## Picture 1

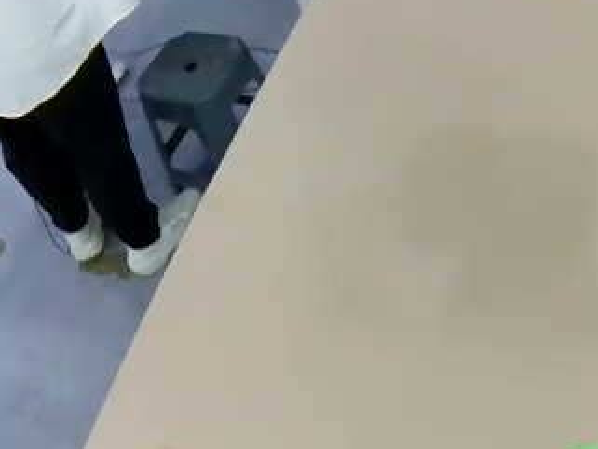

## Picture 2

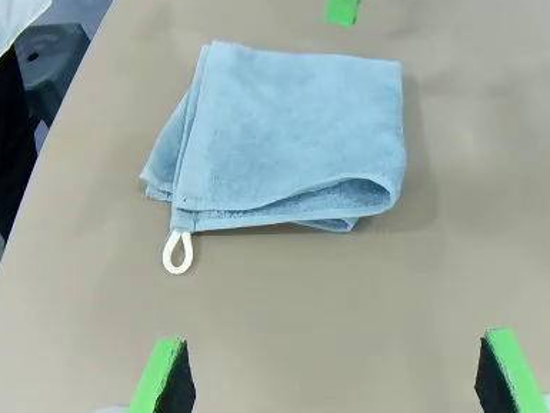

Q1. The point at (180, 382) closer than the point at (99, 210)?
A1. Yes.

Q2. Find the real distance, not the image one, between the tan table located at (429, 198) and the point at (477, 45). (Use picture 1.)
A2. It comes to 28.8 cm.

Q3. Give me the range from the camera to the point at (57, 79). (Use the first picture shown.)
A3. Close to 122.7 cm.

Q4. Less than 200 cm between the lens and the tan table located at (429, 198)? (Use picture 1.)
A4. Yes.

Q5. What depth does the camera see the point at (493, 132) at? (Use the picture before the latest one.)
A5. Its depth is about 84.8 cm.

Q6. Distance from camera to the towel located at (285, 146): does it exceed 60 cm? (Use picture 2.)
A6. No.

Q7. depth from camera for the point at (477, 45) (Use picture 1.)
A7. I'd estimate 94.9 cm.

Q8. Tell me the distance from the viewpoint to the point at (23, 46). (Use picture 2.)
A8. 130.2 cm.

